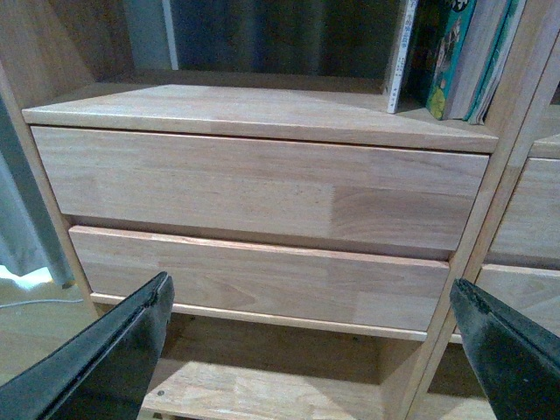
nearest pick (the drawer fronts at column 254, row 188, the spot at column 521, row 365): The spot at column 521, row 365.
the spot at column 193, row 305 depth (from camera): 22.0 in.
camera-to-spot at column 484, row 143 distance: 14.3 in.
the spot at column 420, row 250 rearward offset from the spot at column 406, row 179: 2.3 in.
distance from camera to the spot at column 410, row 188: 15.8 in.
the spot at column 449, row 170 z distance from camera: 15.1 in.
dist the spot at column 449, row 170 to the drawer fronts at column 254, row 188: 8.8 in.
